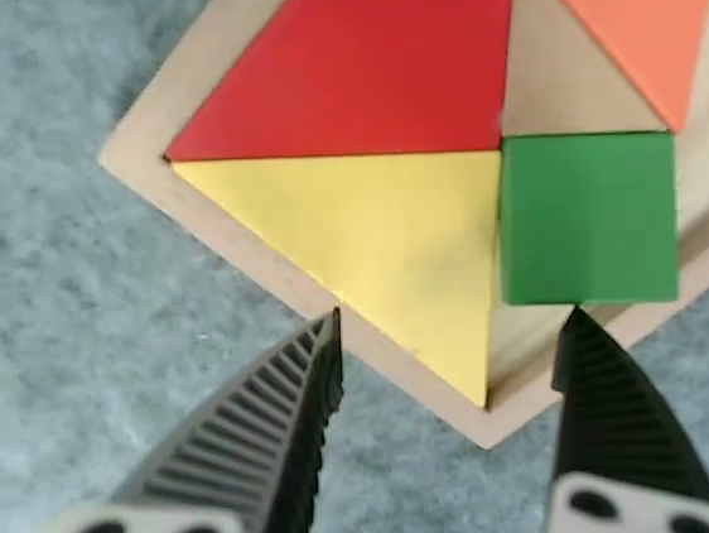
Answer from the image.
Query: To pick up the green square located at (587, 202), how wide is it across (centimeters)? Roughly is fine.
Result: I'd say 3 cm.
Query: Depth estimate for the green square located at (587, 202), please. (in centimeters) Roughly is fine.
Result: Approximately 11 cm.
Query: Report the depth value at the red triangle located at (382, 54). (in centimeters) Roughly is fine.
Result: The depth is 11 cm.
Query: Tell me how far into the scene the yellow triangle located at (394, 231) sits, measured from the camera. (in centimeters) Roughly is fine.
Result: It's 12 cm away.
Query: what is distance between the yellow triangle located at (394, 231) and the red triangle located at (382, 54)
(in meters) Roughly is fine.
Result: Roughly 0.04 m in a straight line.
